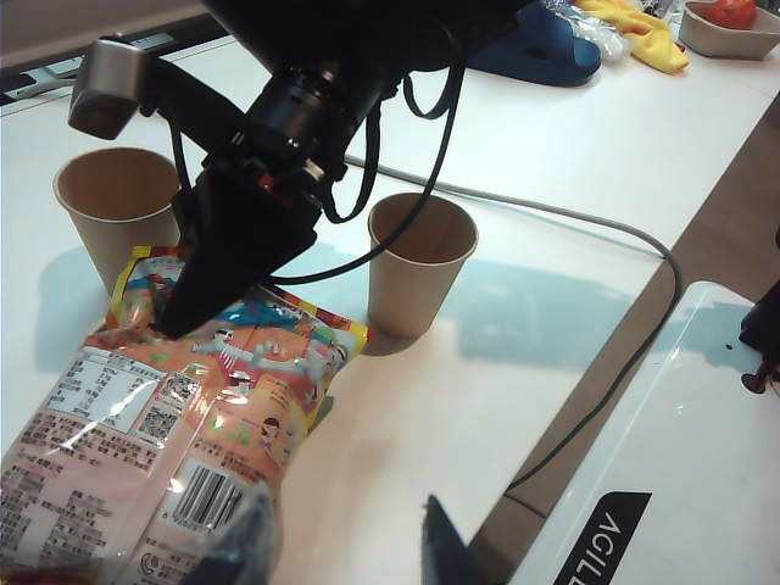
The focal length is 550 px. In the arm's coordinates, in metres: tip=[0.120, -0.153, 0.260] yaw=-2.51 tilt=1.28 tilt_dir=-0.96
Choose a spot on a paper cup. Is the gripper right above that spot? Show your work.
Paper cup: pixel (412, 274)
Where the gripper would land: below the image
Gap right in the image: about 0.030 m
Gap up in the image: about 0.219 m
Image right, in the arm's axes = (cos(yaw), sin(yaw)) = (cos(-2.51), sin(-2.51)) = (-0.807, -0.590)
Image up, in the arm's axes = (-sin(yaw), cos(yaw)) = (0.590, -0.807)
Move = gap right * image right + gap up * image up = 0.030 * (-0.807, -0.590) + 0.219 * (0.590, -0.807) = (0.105, -0.194) m
New position = tip + move = (0.120, -0.153) + (0.105, -0.194) = (0.225, -0.347) m
Distance to move = sqrt(0.105^2 + (-0.194)^2) = 0.221 m
Lined up (within 0.02 m)? 0.221 >= 0.02, so no
